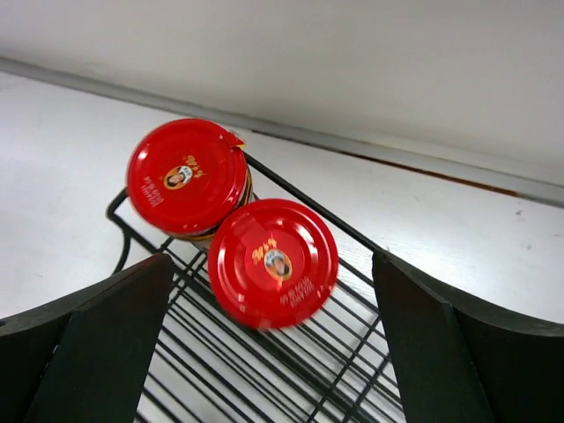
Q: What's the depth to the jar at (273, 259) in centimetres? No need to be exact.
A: 17 cm
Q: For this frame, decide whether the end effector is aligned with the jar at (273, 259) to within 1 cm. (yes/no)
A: no
